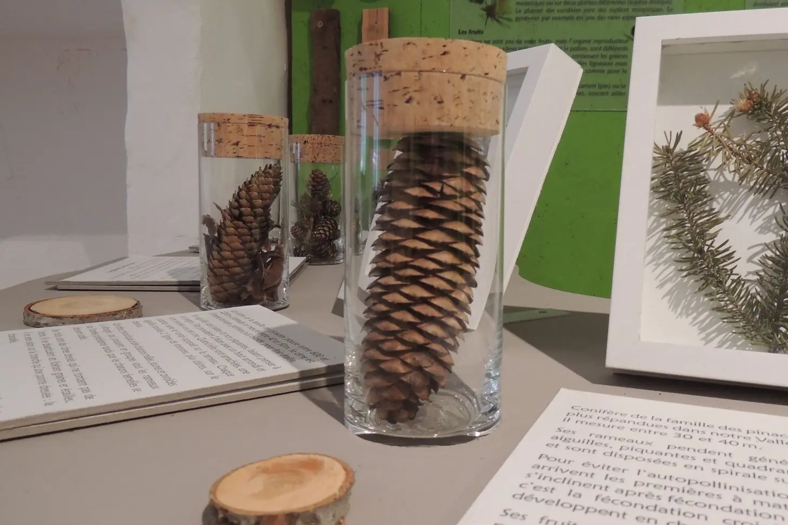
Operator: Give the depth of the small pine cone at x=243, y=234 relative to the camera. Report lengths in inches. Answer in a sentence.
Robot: It's about 25.6 inches away.
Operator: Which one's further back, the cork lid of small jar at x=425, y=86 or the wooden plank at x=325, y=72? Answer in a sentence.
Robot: It would be the wooden plank.
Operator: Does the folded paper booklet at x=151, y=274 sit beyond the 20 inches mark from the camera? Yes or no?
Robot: yes
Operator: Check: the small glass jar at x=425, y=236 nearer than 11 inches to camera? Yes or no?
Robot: no
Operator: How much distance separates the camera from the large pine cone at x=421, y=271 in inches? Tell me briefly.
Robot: Depth: 15.8 inches.
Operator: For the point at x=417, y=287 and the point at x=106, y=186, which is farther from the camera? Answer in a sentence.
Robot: I think the point at x=106, y=186.
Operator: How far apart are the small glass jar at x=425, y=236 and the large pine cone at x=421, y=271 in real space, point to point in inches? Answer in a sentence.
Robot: They're about 0.6 inches apart.
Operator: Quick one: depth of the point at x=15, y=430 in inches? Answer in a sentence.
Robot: The depth is 15.8 inches.
